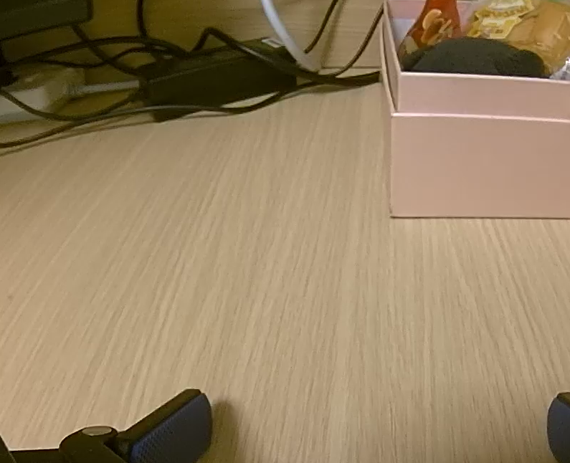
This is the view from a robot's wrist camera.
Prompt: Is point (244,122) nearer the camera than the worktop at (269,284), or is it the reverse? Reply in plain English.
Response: The nearer to the camera, of point (244,122) and the worktop at (269,284), is the worktop at (269,284).

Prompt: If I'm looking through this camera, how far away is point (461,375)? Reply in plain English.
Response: Seen from the camera, point (461,375) lies at a depth of 16.1 cm.

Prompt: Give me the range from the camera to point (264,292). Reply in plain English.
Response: Along the camera's viewing axis, point (264,292) is 20.7 cm out.

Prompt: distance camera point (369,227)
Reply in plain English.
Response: The estimated depth of point (369,227) from the camera is 23.6 cm.

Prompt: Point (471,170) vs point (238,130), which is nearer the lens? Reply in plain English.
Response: Between point (471,170) and point (238,130), the lens is nearest to point (471,170).

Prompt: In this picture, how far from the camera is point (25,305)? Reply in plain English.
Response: Point (25,305) appears at a camera distance of 21.6 cm.

